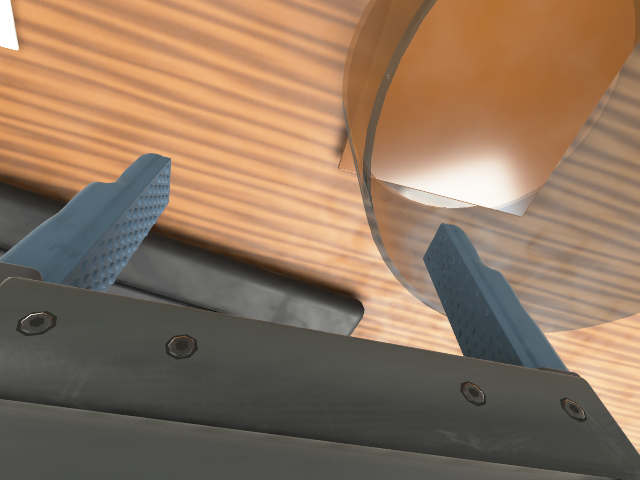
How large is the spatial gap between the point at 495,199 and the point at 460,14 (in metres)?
0.129

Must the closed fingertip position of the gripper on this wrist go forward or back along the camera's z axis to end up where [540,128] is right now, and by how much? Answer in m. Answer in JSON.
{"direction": "forward", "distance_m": 0.094}

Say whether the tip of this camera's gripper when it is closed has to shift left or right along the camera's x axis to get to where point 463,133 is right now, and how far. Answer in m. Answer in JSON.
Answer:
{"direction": "right", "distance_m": 0.102}

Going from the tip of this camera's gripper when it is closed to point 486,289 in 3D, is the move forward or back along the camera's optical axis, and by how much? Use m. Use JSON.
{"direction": "back", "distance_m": 0.032}

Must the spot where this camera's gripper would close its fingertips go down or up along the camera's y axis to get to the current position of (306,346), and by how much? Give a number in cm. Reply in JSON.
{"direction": "down", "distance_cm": 3.0}

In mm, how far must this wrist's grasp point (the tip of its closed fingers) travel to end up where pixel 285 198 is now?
137

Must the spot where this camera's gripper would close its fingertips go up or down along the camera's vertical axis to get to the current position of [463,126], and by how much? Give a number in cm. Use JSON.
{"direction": "up", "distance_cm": 6.4}

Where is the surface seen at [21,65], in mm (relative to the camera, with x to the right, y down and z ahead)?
(-189, -111, 233)

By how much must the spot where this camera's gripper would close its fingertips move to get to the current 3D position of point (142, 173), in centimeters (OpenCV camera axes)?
(-5.4, -1.1, -3.0)

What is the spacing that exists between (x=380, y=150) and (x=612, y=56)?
14.7 cm

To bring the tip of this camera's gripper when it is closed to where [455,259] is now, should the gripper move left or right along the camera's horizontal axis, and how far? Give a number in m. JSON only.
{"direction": "right", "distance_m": 0.056}

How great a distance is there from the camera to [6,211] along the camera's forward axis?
265 millimetres

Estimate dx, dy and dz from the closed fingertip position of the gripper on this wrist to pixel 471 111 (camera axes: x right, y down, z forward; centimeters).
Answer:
(10.4, -7.3, 8.7)

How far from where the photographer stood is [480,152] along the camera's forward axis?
255 millimetres

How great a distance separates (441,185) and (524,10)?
11.2cm

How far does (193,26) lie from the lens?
222mm

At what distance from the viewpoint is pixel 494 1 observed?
207 mm

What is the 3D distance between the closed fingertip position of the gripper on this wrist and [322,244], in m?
0.158

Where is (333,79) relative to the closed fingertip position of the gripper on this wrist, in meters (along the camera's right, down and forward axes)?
(0.014, -0.093, 0.086)

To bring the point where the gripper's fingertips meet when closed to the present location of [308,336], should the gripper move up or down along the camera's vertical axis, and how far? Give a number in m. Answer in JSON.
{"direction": "down", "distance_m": 0.029}
